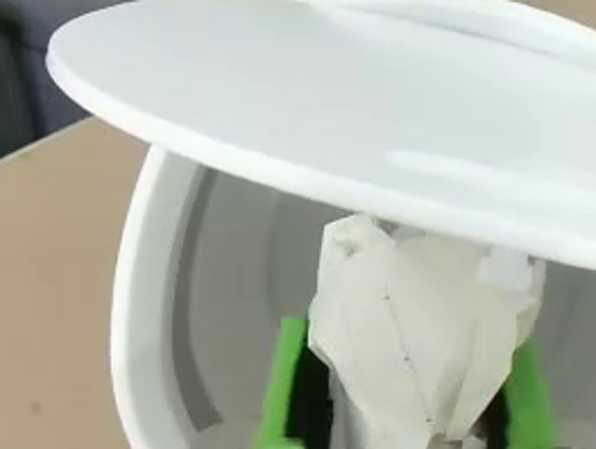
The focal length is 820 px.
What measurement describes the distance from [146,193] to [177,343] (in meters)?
0.04

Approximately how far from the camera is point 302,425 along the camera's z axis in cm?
12.3

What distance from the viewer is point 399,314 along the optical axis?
12.1 centimetres

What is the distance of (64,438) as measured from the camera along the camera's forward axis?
0.32 metres

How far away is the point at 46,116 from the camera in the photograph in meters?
1.23

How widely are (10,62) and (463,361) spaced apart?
117.5 centimetres

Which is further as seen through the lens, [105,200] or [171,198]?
[105,200]

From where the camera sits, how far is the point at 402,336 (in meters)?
0.12

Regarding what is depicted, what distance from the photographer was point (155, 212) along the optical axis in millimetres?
173

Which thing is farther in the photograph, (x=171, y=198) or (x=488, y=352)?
(x=171, y=198)

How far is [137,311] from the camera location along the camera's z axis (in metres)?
0.17

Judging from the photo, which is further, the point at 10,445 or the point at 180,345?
the point at 10,445

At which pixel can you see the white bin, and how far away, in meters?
(189,323), 0.193 meters

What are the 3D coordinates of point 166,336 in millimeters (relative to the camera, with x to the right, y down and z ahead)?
(-30, 25, 181)

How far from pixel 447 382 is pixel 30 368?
0.806 ft

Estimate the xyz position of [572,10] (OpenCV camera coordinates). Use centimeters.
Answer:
(10.0, -7.8, 28.2)

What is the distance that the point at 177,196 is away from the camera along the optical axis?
0.573 ft
